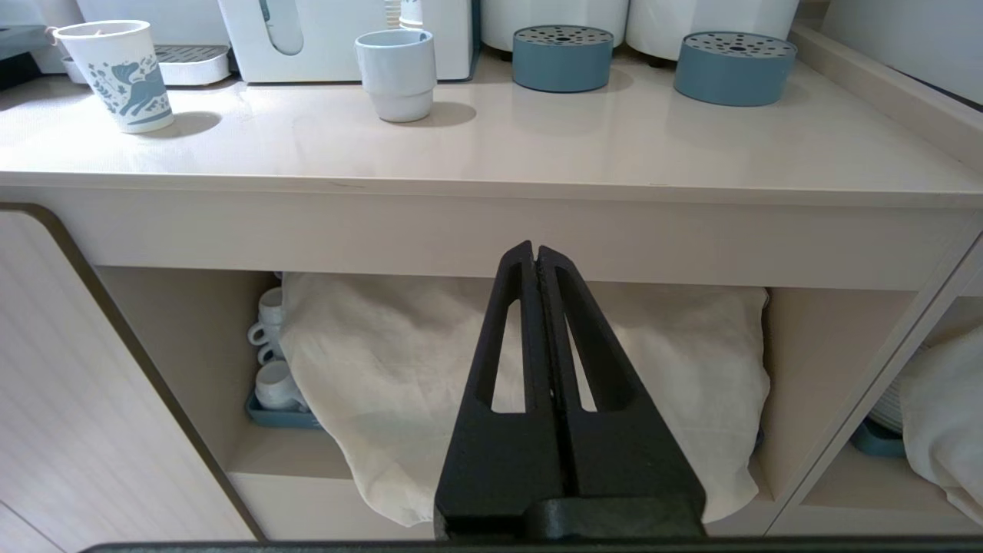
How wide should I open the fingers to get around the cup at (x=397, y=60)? 2.8 inches
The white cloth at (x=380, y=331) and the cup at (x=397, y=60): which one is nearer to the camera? the cup
